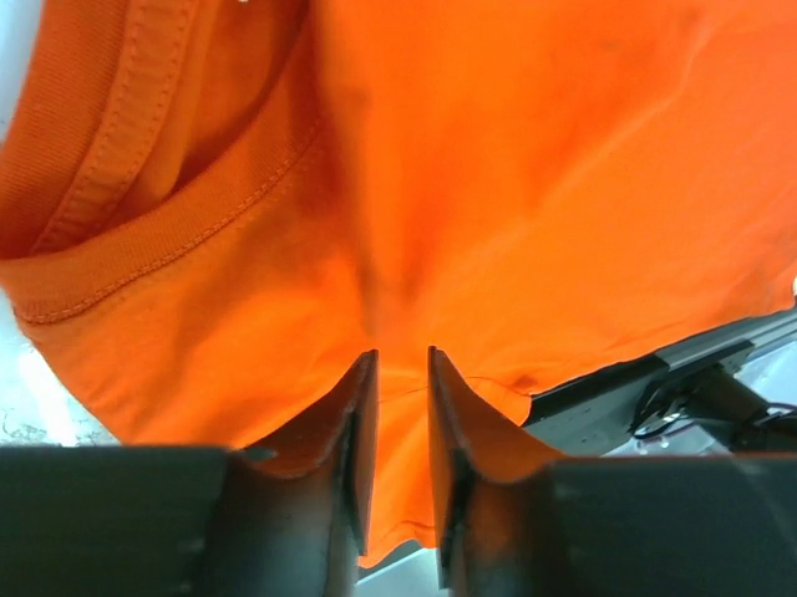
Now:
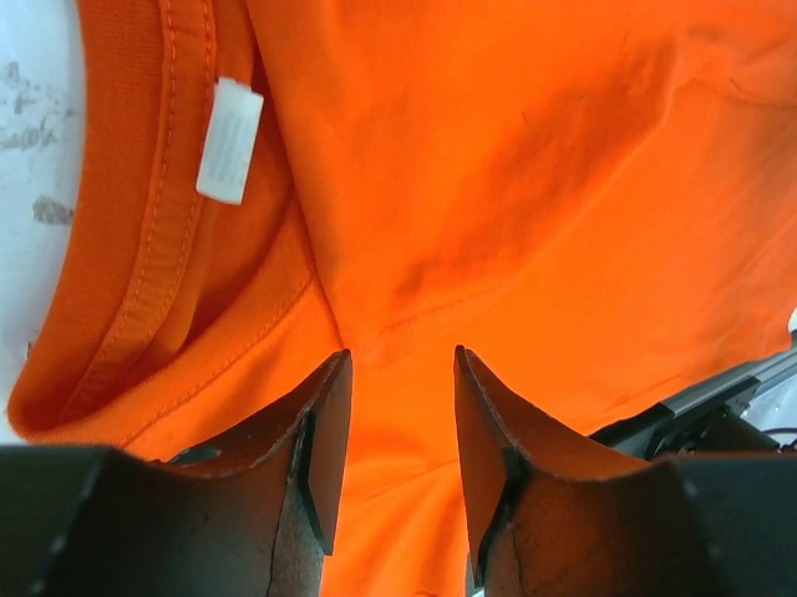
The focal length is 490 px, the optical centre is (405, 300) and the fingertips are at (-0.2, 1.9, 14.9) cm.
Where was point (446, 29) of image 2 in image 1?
out of view
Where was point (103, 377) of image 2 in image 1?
[79, 217]
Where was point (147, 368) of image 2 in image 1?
[129, 211]
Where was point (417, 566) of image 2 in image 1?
[405, 492]
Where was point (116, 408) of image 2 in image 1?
[92, 251]
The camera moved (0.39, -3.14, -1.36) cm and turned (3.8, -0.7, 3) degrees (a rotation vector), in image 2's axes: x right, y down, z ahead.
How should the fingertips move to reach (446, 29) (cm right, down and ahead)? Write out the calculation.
Same point in image 1: out of view, so can't triangulate
Depth by eye: about 14.0 cm
Right of the camera: about 1.2 cm
Down from the camera: about -7.9 cm
From the fingertips = (right, down, depth) - fingertips = (1.2, -7.9, 14.0) - (-0.2, 1.9, 14.9) = (1.4, -9.8, -0.9) cm
Would closing now pinch that exact spot? no
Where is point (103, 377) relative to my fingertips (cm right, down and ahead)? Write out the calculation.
Same point in image 1: (79, 217)
Lens distortion: small
Corrected for the turn = (79, 217) rotated by (-3.8, 0.7, -3) degrees = (87, 267)
Shift in y = 267 - 377 = -110 px
Pixels from centre = 267 - 300 = -33 px
Depth = (focal length * move down - pixels from centre * move ahead) / shift = (490 * (-3.14) - (-33) * (-1.36)) / (-110) = (-1538.6 - 44.88) / (-110) = -1583.48 / (-110) = 14.4 cm
Right of the camera = (x - centre x) * depth / focal length = (103 - 405) * 14.4 / 490 = -8.9 cm
Down from the camera = (y - centre y) * depth / focal length = (377 - 300) * 14.4 / 490 = 2.3 cm
From the fingertips = (right, down, depth) - fingertips = (-8.9, 2.3, 14.4) - (-0.2, 1.9, 14.9) = (-8.7, 0.4, -0.5) cm
Would closing now pinch that exact spot? no
